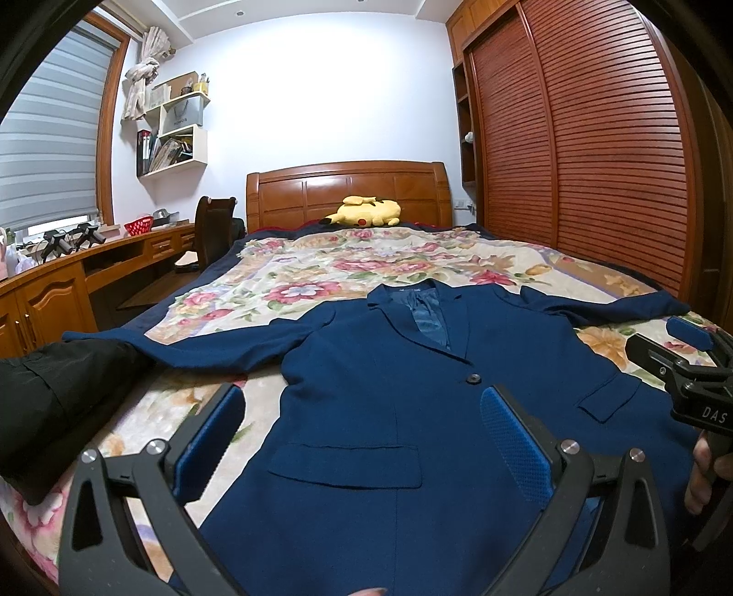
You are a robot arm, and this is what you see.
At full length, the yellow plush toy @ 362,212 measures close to 39.0 cm.
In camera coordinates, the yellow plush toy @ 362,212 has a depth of 166.5 cm.
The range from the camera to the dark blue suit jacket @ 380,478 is 19.3 cm.
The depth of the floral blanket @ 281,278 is 88.9 cm.
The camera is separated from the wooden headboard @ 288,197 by 179.4 cm.
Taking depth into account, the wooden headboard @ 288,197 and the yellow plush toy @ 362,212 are 55.0 cm apart.
